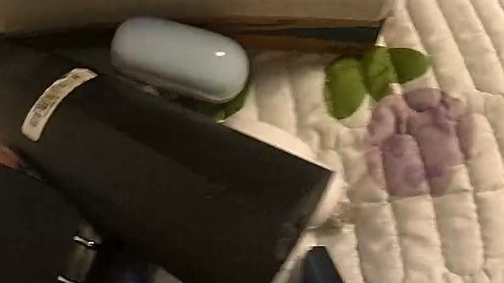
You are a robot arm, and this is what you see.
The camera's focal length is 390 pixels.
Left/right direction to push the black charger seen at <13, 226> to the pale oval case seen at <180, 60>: right.
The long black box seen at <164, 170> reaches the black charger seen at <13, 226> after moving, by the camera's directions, 4.8 cm to the left, 1.8 cm down and 1.3 cm forward.
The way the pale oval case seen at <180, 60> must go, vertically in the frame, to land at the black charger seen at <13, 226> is down.
